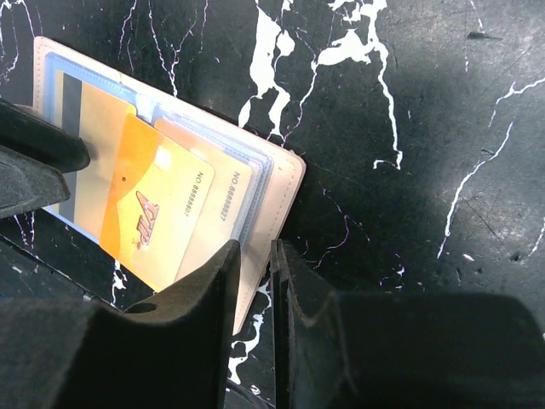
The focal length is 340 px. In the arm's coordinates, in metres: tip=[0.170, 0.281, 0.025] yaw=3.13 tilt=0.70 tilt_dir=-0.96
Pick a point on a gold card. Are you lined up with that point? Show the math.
Gold card: pixel (162, 182)
Where the gripper would land, going straight down: (261, 239)
Gap right in the image ≈ -0.051 m
Gap up in the image ≈ 0.022 m
Image right, in the arm's axes = (cos(yaw), sin(yaw)) = (cos(3.13), sin(3.13)) = (-1.000, 0.012)
Image up, in the arm's axes = (-sin(yaw), cos(yaw)) = (-0.012, -1.000)
Move = gap right · image right + gap up · image up = -0.051 · (-1.000, 0.012) + 0.022 · (-0.012, -1.000) = (0.051, -0.023) m
Goal = tip + move = (0.170, 0.281) + (0.051, -0.023) = (0.221, 0.258) m
Distance to move = √(0.051² + (-0.023)²) = 0.056 m
Lined up (within 0.02 m)? 0.056 ≥ 0.02, so no
